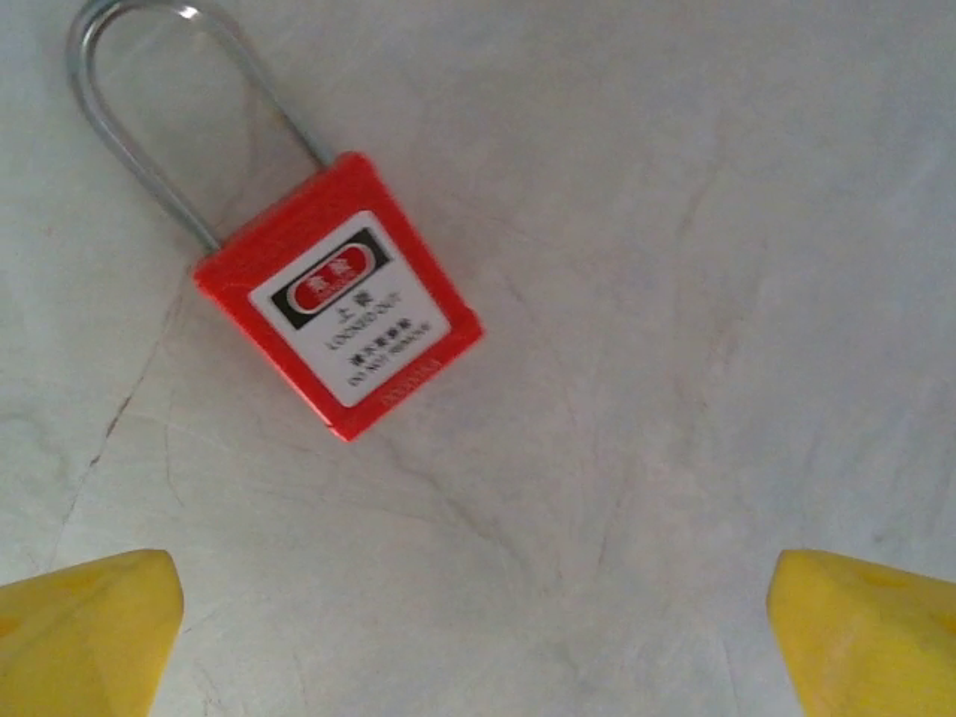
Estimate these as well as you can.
Input: Work out the vector from the gripper's fingertips to the tiny label, giving x, y, z in cm along the camera axes x right, y down, z forward.
Output: (-2.4, -4.6, 2.1)
Input: how far is the shackle from the camera along each axis (x right, y down, z forward)? give three numbers in cm.
Output: (-6.8, -6.0, 10.3)
Input: How far is the red padlock from the fingertips along the camera's axes (x right, y down, z forward)? Express x, y, z in cm as the signed offset from the fingertips to it.
Output: (-2.7, -5.0, 1.8)
